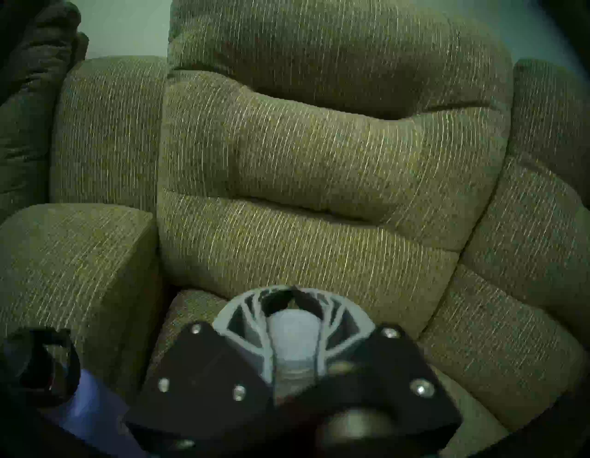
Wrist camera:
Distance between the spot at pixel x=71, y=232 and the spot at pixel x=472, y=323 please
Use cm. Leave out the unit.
68
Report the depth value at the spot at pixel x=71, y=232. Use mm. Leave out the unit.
287
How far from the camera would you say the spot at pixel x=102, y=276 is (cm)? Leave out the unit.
25
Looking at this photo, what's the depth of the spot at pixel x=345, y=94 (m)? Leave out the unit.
0.38
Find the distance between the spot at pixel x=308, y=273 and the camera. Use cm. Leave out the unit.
39
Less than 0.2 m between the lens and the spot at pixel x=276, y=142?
no
